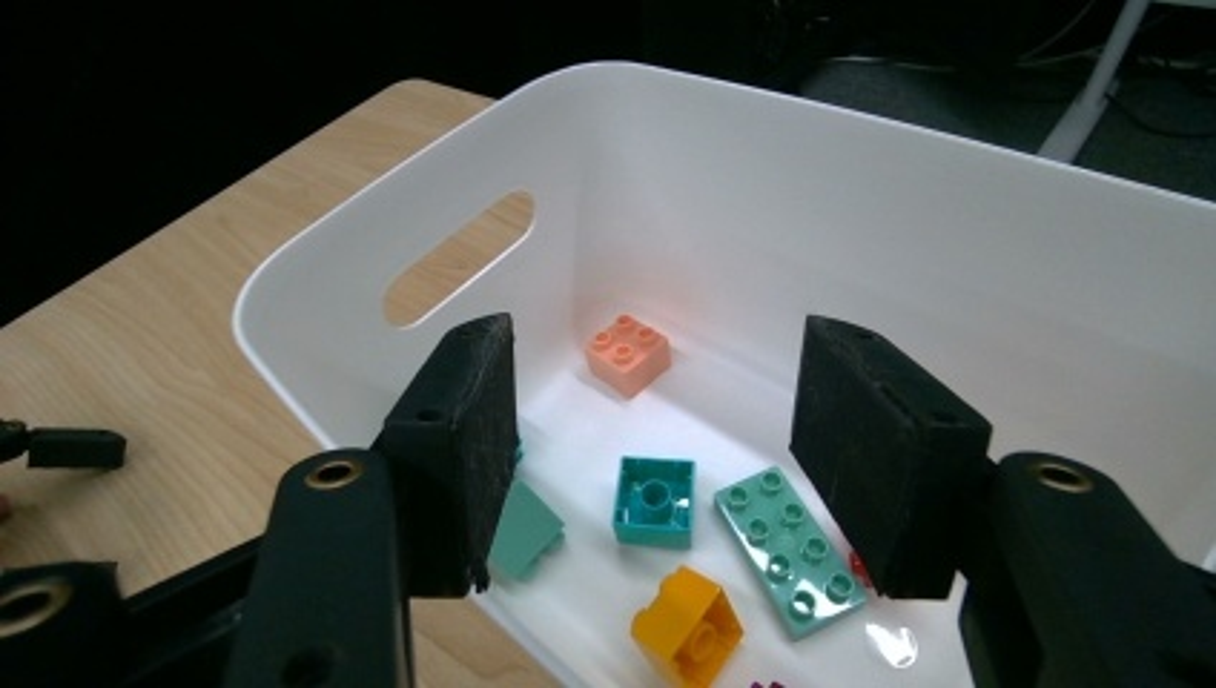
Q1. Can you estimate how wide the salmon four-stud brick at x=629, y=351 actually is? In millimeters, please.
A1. My estimate is 36 millimeters.

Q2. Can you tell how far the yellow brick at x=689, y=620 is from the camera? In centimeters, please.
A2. Around 21.7 centimeters.

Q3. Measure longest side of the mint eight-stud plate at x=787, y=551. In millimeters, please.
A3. Approximately 64 millimeters.

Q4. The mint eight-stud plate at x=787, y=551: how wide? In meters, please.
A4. It measures about 0.031 meters.

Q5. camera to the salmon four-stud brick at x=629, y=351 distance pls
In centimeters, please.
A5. It's roughly 30.6 centimeters from the lens.

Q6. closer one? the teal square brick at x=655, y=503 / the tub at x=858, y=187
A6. The tub.

